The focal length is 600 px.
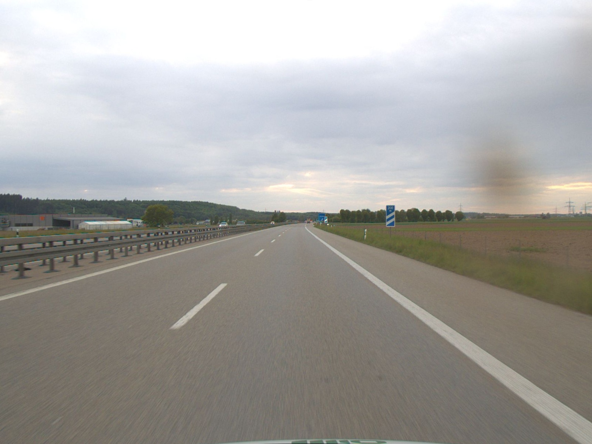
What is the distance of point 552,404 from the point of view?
5052 mm

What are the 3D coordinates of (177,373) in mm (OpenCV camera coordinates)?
(-1209, 1465, 6114)

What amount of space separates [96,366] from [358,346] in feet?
10.2

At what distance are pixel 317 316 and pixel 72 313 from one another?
13.2 ft

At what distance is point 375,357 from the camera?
6889 mm

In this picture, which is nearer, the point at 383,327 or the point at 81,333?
the point at 81,333

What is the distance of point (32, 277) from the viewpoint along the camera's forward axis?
1668 cm

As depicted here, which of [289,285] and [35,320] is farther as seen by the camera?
[289,285]

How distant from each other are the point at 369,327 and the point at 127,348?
11.5 feet

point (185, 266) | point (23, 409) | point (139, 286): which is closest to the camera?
point (23, 409)

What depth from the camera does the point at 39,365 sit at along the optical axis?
21.3 ft

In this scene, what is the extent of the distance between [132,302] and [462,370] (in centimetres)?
702

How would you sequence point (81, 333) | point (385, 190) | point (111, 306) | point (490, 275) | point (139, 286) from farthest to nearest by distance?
point (385, 190)
point (490, 275)
point (139, 286)
point (111, 306)
point (81, 333)

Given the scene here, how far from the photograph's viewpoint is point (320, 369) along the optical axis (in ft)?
20.6

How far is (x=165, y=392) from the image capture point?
5.42 meters

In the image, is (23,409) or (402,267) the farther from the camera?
(402,267)

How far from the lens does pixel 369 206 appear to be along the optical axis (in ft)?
144

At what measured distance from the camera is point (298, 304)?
11295mm

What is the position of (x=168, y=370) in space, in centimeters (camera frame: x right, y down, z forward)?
(-133, 147, 626)

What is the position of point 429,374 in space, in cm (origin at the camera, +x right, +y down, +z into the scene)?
(137, 149, 610)

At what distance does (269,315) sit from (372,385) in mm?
4460

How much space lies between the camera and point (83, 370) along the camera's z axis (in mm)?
6282

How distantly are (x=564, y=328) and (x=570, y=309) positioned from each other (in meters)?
2.26
